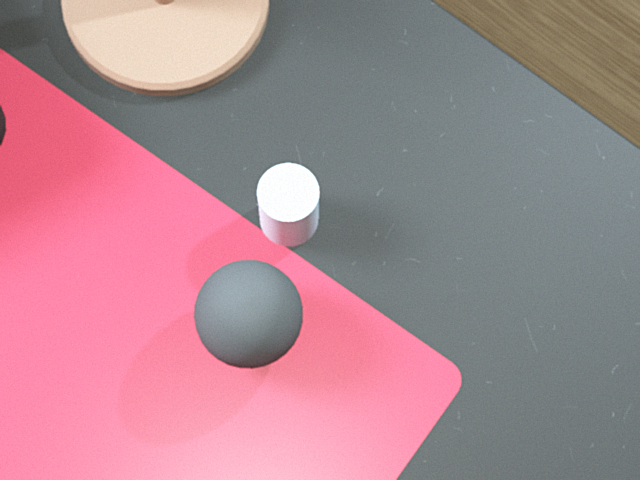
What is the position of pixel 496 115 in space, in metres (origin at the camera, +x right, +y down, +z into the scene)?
(0.100, -0.071, 0.780)

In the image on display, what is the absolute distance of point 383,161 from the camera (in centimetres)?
77.0

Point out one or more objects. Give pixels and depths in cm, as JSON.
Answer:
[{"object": "ball", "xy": [248, 314], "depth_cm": 68.4}]

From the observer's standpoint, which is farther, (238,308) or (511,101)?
(511,101)

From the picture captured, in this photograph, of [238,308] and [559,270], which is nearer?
[238,308]

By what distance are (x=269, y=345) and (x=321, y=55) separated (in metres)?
0.189

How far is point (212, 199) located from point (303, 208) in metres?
0.070

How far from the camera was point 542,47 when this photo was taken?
1.776m

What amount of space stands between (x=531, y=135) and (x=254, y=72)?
161 mm

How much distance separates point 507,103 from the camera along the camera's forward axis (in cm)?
78.2

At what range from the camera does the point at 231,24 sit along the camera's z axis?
78.1 cm

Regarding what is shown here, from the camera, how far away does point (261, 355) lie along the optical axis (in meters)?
0.694

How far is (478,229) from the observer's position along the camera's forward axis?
75.9 centimetres

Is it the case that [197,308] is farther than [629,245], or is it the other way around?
[629,245]

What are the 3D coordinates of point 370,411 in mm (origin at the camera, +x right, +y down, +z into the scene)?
(27, 91, 726)

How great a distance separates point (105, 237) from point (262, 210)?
0.096m

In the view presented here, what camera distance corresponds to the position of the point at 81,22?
2.559 ft

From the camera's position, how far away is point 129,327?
739 mm
